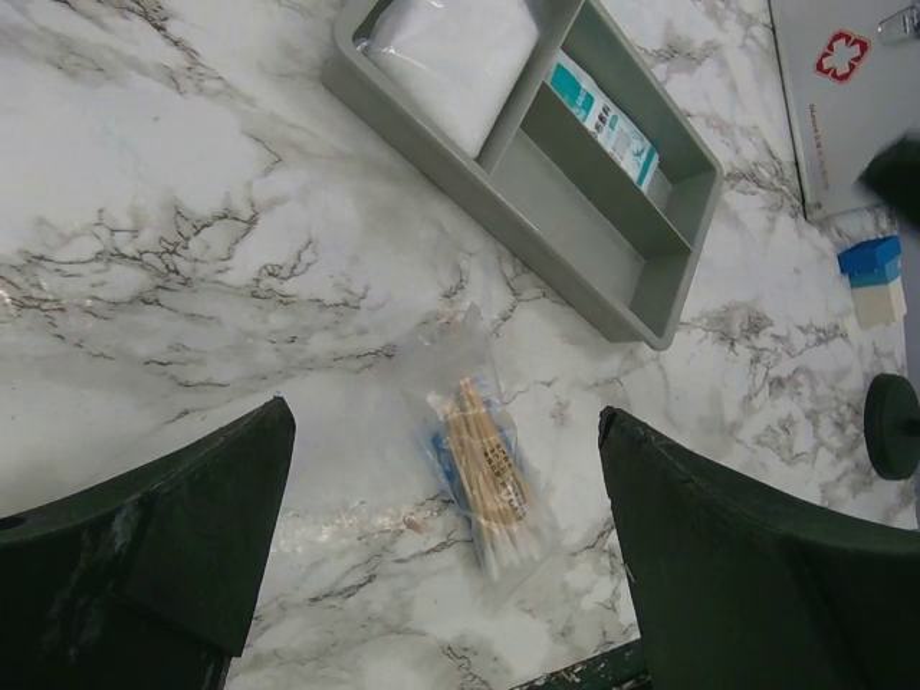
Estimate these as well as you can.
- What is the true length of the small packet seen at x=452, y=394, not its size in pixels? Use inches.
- 5 inches.
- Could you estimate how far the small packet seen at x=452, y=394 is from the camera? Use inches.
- 11 inches.
